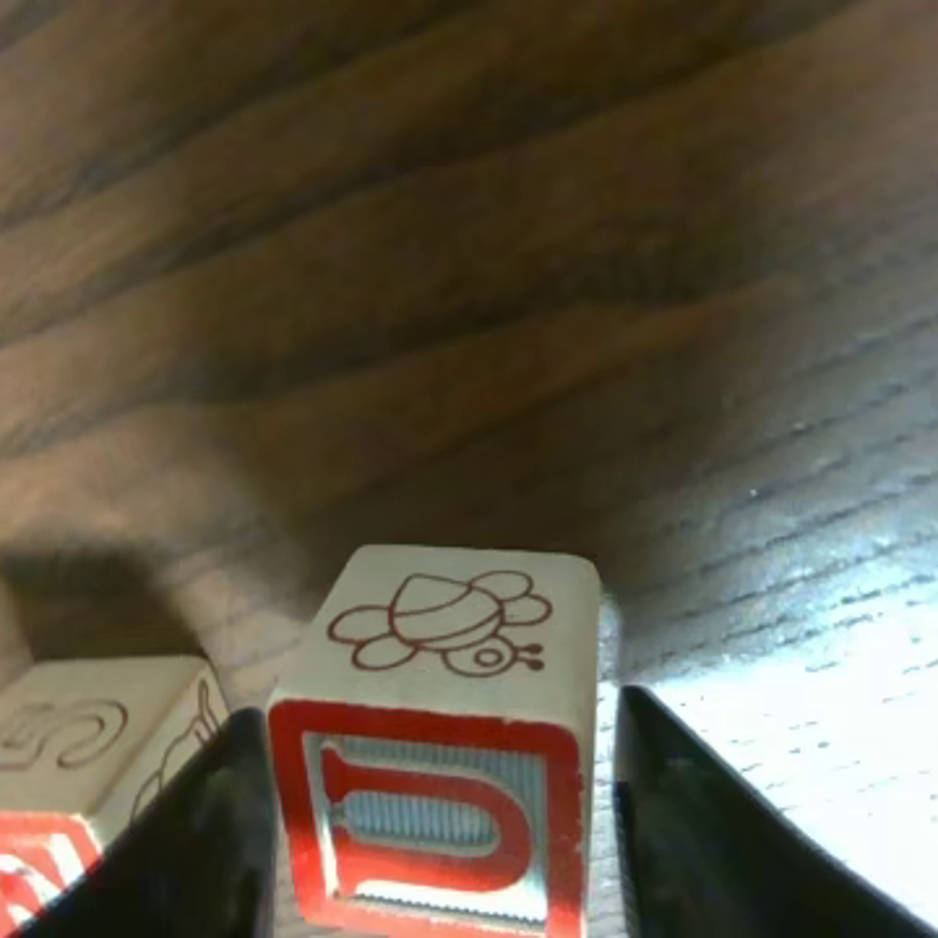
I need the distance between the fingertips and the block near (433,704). 2.3 cm
